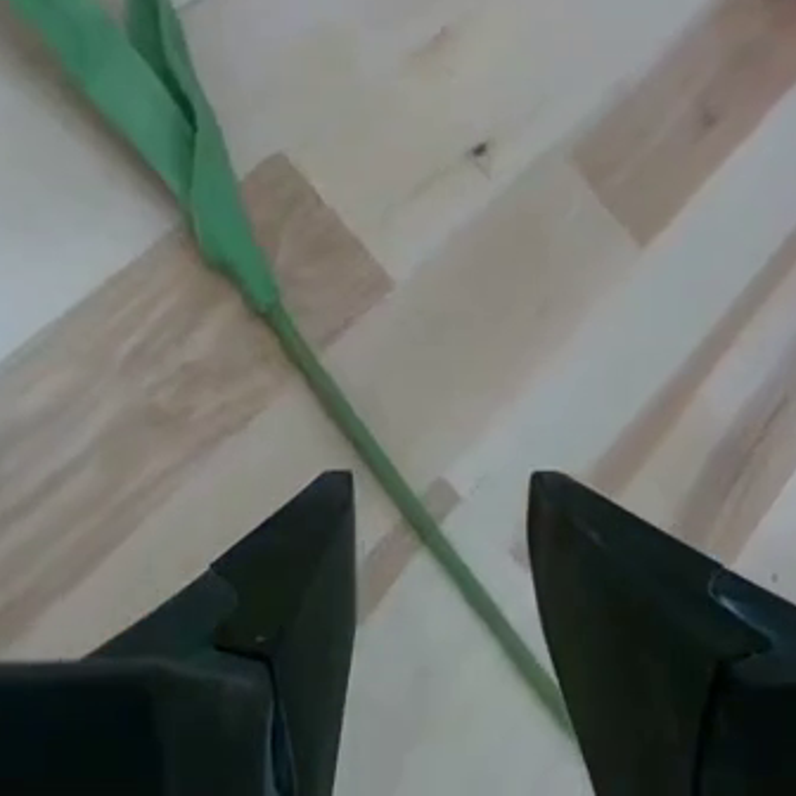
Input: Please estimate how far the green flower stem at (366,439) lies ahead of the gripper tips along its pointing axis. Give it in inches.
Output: Still 3.2 in.
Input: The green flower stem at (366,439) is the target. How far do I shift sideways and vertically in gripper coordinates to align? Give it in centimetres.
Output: It's 1.2 cm to the left and 2.6 cm down.
